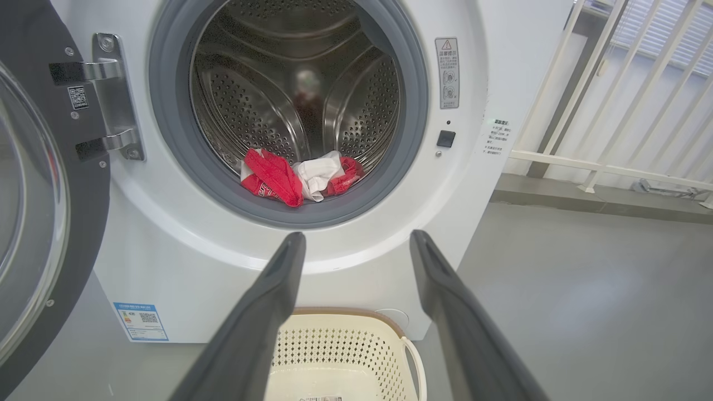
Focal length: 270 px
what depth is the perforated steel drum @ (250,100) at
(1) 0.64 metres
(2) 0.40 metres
(1) 0.64 metres
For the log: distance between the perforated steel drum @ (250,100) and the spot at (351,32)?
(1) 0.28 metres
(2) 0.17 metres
(1) 0.28 metres
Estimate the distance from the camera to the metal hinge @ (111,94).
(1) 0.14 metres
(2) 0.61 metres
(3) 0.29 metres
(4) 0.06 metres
(3) 0.29 metres
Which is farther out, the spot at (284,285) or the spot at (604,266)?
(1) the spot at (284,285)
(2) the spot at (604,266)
(2) the spot at (604,266)
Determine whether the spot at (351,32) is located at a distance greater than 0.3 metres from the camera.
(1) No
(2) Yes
(2) Yes
